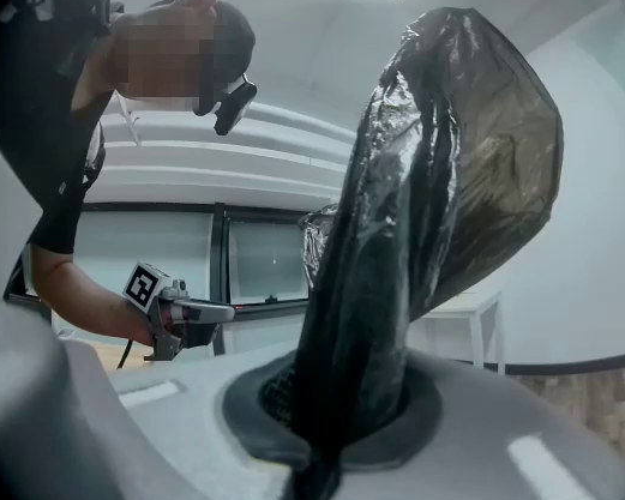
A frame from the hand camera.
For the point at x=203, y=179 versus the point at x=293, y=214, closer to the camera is the point at x=203, y=179.
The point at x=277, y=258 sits one hundred eighty-one centimetres from the camera.
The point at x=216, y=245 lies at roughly one hundred forty-four centimetres from the camera.
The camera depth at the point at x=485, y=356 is one hundred four centimetres.
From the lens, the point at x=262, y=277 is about one hundred seventy-four centimetres away.
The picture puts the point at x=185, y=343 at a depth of twenty-eight centimetres.
